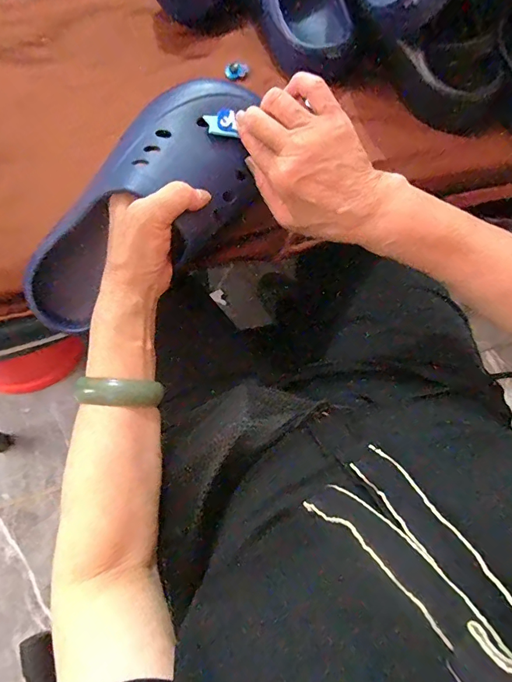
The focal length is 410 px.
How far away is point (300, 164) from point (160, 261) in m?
0.122

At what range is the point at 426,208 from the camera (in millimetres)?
306

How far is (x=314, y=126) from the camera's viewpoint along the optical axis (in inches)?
11.40

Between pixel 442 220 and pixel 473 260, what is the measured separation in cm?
3.9

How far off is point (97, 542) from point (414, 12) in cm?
52.5

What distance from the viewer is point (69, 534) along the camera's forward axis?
0.884ft

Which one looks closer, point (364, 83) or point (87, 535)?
point (87, 535)

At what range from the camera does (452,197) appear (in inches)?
17.59

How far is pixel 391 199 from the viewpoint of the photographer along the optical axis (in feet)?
0.995

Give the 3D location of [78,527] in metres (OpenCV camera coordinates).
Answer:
(-0.116, 0.122, 0.271)

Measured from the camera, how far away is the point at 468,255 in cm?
31.0

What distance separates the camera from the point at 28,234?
41.1 centimetres

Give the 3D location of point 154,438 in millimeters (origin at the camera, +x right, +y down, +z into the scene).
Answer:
(-79, 77, 324)

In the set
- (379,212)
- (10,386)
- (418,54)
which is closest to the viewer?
(379,212)

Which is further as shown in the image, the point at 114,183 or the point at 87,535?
the point at 114,183

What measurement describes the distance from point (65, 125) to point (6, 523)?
79.5cm

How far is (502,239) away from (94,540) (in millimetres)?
366

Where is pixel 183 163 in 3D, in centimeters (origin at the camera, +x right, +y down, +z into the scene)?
(-5.7, -13.9, 32.3)

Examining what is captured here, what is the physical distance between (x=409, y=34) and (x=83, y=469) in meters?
0.489

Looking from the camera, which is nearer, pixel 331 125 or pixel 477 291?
pixel 331 125

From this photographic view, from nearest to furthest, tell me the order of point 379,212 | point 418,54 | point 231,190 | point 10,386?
point 379,212 → point 231,190 → point 418,54 → point 10,386

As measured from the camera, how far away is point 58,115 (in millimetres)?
431

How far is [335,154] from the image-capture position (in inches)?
11.44
